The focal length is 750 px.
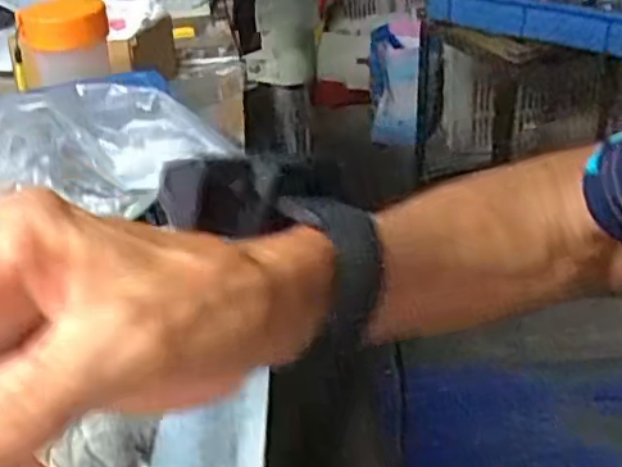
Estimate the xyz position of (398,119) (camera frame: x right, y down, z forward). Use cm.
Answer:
(22.2, -29.7, 201.4)

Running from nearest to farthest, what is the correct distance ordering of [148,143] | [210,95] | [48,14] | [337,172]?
1. [148,143]
2. [48,14]
3. [210,95]
4. [337,172]

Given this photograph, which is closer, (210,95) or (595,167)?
(595,167)

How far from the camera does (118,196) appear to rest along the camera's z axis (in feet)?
1.468

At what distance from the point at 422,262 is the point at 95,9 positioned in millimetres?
427

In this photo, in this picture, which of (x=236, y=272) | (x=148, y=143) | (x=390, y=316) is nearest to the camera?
(x=236, y=272)

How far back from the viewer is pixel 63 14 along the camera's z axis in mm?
579

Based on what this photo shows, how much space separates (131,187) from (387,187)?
1.524 m

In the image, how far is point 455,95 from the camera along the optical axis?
1.935m

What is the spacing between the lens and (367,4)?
2379mm

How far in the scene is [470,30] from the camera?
55.82 inches

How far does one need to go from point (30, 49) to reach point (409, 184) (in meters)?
1.447

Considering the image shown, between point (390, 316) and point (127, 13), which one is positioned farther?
point (127, 13)

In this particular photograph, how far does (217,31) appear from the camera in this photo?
1.010 meters

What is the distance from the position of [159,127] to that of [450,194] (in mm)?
210

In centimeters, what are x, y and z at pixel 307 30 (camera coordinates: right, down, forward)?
(-0.4, -19.5, 72.1)

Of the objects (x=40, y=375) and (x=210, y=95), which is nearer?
(x=40, y=375)

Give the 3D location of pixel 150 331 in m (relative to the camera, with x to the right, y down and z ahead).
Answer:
(-0.037, 0.023, 0.173)

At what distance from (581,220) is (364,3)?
85.09 inches

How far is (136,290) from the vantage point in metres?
0.180

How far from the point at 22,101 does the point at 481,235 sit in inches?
11.16

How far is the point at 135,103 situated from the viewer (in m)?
0.457

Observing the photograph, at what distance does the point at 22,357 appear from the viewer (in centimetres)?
16.5
